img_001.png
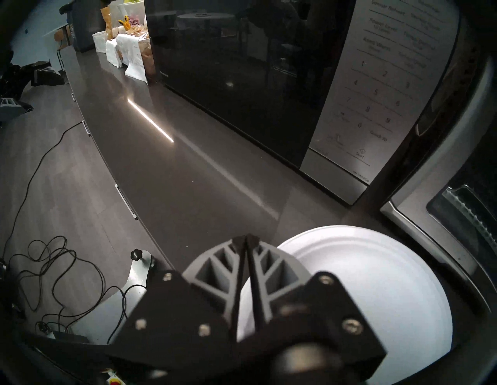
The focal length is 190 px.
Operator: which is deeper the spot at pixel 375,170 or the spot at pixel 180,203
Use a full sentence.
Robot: When the spot at pixel 375,170 and the spot at pixel 180,203 are compared by camera distance, the farther is the spot at pixel 180,203.
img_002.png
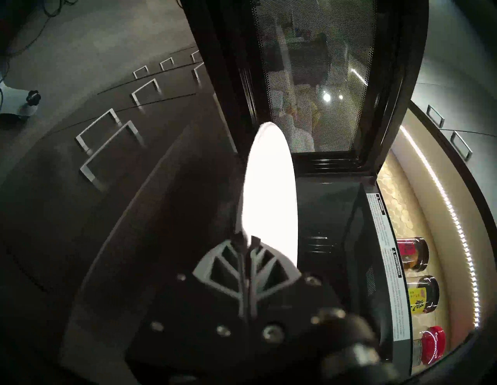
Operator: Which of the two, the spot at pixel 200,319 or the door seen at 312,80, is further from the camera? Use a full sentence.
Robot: Of the spot at pixel 200,319 and the door seen at 312,80, the one farther from the camera is the door seen at 312,80.
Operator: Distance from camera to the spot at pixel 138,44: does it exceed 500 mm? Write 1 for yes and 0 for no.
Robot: 1
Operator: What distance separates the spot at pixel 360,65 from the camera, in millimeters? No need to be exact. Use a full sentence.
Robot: The range from the camera to the spot at pixel 360,65 is 228 mm.
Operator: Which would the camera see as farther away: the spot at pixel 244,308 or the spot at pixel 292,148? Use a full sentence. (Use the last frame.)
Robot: Comparing how far the spot at pixel 244,308 and the spot at pixel 292,148 are from the camera, the farther is the spot at pixel 292,148.
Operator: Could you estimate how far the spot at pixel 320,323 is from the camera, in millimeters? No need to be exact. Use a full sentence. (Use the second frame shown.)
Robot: The spot at pixel 320,323 is at a depth of 53 mm.
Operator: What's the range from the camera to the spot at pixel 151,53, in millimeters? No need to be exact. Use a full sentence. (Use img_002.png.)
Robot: The camera is separated from the spot at pixel 151,53 by 1190 mm.
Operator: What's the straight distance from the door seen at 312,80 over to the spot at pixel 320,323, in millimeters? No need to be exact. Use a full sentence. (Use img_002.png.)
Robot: Measured in 3D, the distance from the door seen at 312,80 to the spot at pixel 320,323 is 301 mm.
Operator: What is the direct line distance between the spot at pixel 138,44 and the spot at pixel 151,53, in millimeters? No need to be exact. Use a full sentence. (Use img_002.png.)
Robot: Going straight from the spot at pixel 138,44 to the spot at pixel 151,53 covers 127 mm.
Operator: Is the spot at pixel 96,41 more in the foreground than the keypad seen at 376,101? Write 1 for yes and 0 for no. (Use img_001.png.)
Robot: 0
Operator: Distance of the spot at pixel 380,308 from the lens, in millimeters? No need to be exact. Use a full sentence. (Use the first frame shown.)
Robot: The range from the camera to the spot at pixel 380,308 is 168 mm.
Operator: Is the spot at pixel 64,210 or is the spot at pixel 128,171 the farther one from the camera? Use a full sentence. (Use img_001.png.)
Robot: Of the spot at pixel 64,210 and the spot at pixel 128,171, the more remote from the camera is the spot at pixel 64,210.
